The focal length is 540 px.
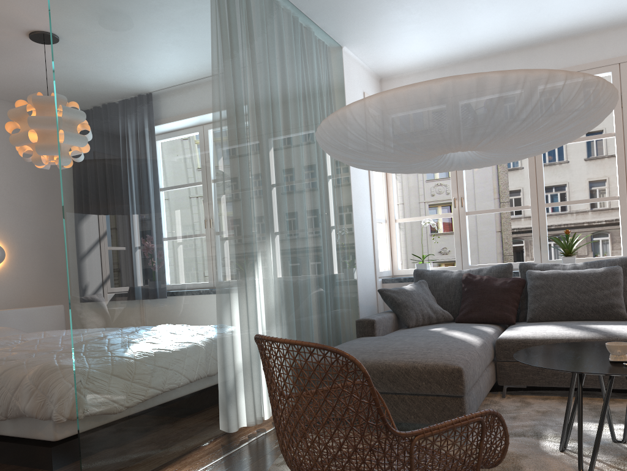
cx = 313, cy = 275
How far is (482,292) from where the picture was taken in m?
4.24

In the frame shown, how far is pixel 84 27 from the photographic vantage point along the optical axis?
2131 mm

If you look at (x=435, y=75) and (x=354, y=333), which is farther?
(x=435, y=75)

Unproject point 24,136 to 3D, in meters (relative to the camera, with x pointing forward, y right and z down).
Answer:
(3.77, -2.01, -0.97)

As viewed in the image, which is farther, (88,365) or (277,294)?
(277,294)

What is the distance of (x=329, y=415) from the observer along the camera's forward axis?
5.18 feet

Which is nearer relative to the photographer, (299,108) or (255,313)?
(255,313)

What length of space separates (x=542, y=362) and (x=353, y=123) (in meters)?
1.32

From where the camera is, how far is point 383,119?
7.61 ft

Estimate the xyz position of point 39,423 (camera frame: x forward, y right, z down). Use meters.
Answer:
(2.76, -1.39, 0.75)

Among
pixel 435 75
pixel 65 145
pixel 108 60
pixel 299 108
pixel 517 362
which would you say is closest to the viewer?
pixel 65 145

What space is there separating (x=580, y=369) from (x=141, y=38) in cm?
232

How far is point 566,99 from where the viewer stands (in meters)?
2.20

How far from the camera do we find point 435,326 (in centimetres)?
412

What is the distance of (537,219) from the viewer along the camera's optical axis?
481 cm

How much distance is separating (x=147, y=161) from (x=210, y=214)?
48cm

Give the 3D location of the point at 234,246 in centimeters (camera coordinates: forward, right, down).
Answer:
(297, -44, -16)

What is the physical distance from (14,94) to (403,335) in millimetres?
4316

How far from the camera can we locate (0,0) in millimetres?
3485

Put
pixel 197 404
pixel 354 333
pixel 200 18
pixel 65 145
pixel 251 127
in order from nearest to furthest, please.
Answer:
pixel 65 145
pixel 197 404
pixel 200 18
pixel 251 127
pixel 354 333

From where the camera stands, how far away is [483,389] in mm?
3130

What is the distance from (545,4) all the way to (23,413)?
438 centimetres

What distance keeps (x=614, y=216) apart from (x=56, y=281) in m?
56.4
